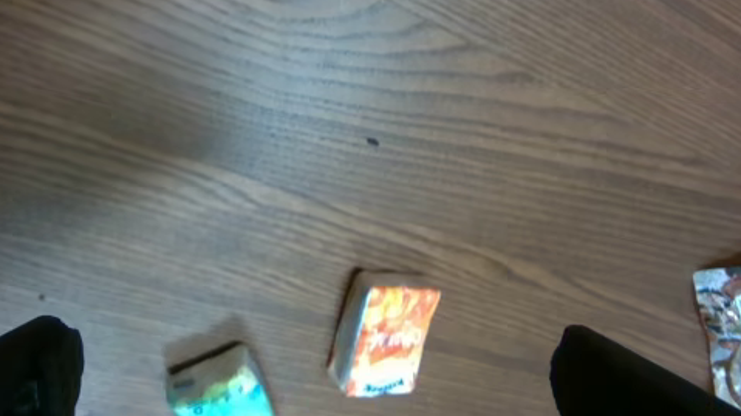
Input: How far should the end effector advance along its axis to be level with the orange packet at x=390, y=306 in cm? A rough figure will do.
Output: Close to 17 cm.
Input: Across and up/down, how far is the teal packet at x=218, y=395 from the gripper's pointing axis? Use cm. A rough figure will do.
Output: The sideways and vertical offset from the gripper's axis to the teal packet at x=218, y=395 is 5 cm to the left and 16 cm down.
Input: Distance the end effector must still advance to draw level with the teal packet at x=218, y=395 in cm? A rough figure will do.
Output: 12 cm from the fingertips.
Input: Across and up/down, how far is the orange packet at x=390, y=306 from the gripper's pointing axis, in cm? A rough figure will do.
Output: The alignment correction needed for the orange packet at x=390, y=306 in the gripper's frame is 5 cm to the right and 14 cm down.
